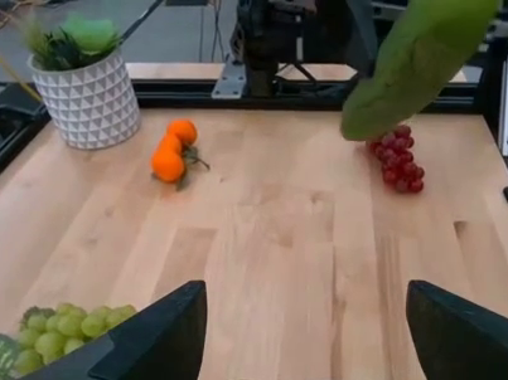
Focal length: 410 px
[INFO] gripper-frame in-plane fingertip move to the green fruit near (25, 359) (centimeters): 21.9 left and 16.7 down
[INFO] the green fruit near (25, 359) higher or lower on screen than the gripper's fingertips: lower
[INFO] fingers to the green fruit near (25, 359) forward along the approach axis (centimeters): 19.1
